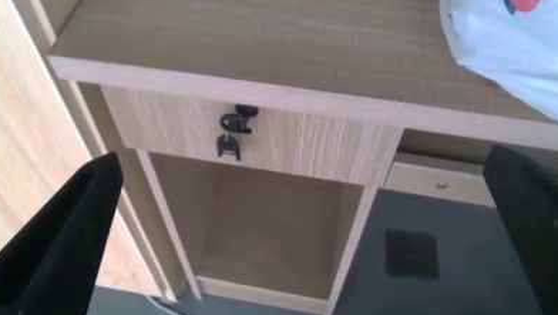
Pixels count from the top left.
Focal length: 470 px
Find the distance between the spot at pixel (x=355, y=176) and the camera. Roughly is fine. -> 51 cm
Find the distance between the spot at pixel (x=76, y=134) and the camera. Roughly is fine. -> 52 cm
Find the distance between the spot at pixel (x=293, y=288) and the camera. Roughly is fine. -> 91 cm
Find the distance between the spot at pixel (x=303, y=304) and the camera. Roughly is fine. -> 94 cm
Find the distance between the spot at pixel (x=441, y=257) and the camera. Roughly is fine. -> 110 cm
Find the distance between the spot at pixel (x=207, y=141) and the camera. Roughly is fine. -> 50 cm
